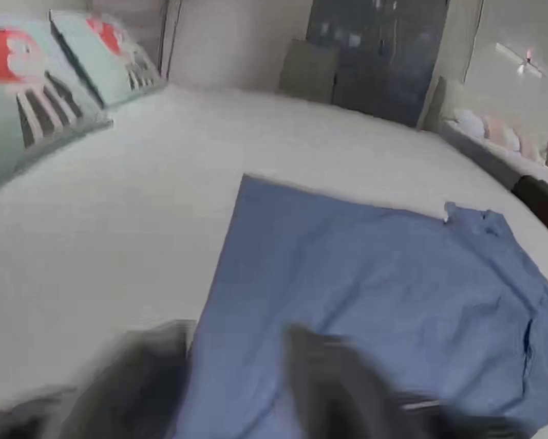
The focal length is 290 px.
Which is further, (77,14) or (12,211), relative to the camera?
(77,14)

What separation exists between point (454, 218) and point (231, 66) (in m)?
2.59

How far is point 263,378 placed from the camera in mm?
231

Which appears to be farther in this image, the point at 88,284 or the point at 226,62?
the point at 226,62

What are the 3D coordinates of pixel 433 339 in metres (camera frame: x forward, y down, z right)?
(0.298, 0.142, 0.190)

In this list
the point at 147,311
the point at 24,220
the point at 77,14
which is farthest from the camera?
the point at 77,14

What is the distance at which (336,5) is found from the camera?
2264 mm

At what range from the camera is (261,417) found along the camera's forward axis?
0.662ft

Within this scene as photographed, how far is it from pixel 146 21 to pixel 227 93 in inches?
56.69

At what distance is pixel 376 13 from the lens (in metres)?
2.30

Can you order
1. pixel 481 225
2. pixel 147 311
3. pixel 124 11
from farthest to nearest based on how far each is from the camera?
1. pixel 124 11
2. pixel 481 225
3. pixel 147 311

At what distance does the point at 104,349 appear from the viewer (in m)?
0.21

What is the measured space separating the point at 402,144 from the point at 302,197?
0.77m

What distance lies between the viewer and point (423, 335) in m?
0.30

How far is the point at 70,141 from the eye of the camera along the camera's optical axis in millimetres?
492

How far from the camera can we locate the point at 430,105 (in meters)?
2.81

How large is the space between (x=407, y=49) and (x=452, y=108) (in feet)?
2.57

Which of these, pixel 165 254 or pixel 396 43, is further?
pixel 396 43

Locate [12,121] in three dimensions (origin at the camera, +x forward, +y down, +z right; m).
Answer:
(0.347, -0.166, -0.451)

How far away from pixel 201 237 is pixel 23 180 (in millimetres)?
338

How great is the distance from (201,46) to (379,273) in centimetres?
277.8

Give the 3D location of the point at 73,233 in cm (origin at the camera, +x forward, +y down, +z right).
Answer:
(31.5, 2.1, -25.5)

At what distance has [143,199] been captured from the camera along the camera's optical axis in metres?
0.41
